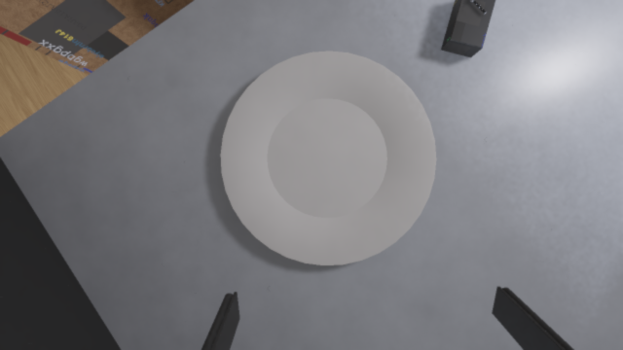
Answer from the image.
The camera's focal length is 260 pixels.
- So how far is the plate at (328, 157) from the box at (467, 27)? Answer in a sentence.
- As the crow flies, the plate at (328, 157) to the box at (467, 27) is 21.0cm.
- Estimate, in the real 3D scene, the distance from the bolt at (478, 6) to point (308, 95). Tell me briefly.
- Straight-line distance, the bolt at (478, 6) to point (308, 95): 20.9cm.
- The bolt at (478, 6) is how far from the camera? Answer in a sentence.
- The bolt at (478, 6) lies at roughly 28.6cm from the camera.
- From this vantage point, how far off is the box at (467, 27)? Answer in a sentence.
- The range from the camera to the box at (467, 27) is 28.9cm.
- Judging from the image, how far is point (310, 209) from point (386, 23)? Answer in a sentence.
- The segment joining point (310, 209) and point (386, 23) has a length of 24.2cm.
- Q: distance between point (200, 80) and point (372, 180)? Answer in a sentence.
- The straight-line distance between point (200, 80) and point (372, 180) is 24.2cm.
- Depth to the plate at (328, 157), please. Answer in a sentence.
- The distance between the lens and the plate at (328, 157) is 30.9cm.
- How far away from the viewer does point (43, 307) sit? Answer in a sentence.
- Point (43, 307) lies at roughly 27.3cm from the camera.
